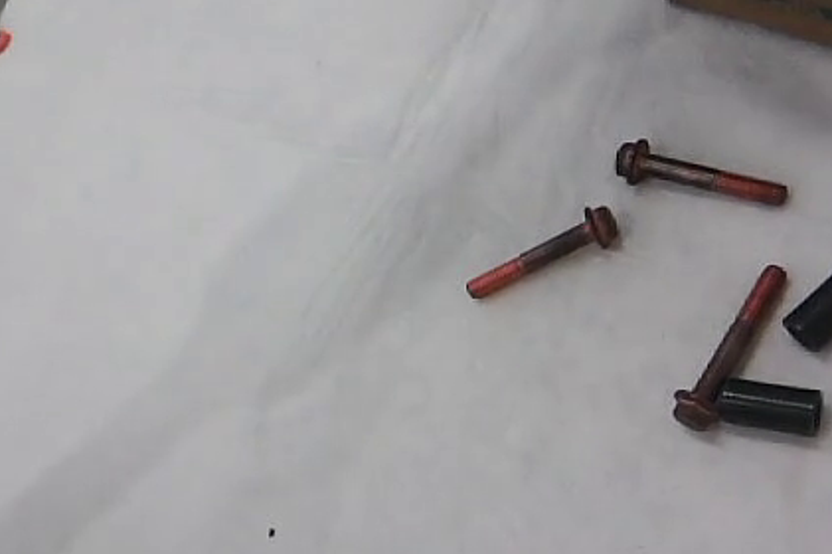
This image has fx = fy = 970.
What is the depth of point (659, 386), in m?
0.402
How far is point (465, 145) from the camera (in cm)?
49.1
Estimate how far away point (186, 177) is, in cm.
57.4
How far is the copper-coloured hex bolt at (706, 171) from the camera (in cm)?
41.8
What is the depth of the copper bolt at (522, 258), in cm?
44.5
